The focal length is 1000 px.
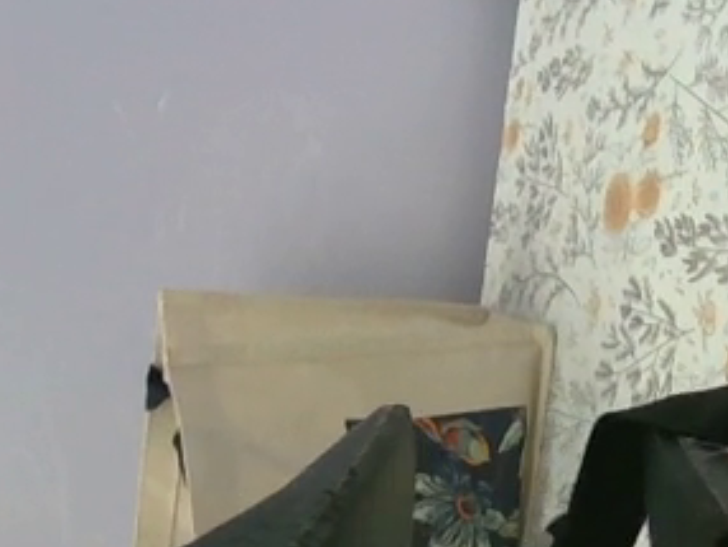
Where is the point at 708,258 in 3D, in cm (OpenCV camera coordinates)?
(17.8, -0.8, 49.6)

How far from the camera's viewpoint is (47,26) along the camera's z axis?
2.693ft

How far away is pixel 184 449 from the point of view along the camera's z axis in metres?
0.593

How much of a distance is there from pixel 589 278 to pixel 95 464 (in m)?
0.448

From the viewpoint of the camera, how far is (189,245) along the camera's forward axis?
854 mm

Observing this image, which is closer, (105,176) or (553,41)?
(553,41)

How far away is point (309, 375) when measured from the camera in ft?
2.129

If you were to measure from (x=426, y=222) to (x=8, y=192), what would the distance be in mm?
333

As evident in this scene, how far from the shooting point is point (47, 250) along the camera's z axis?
83.4cm

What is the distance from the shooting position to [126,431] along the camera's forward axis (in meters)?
0.857

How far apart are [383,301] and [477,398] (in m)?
0.127

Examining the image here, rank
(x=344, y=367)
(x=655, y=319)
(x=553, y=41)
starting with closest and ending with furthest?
(x=655, y=319), (x=344, y=367), (x=553, y=41)

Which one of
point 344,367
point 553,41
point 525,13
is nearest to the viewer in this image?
point 344,367

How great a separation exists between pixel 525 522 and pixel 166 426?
27.8 cm

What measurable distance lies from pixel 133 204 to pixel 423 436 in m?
0.332

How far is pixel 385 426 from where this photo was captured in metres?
0.132

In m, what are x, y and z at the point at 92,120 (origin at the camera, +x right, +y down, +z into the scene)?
(-0.208, -0.119, 0.832)

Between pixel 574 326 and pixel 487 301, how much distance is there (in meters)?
0.183

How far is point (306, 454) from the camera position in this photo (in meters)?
0.617

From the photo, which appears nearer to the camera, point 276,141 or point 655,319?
point 655,319

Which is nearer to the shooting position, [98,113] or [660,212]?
[660,212]

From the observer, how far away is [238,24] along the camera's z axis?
84.8 cm

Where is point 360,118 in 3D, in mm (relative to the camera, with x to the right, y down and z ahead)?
(-1, -133, 873)
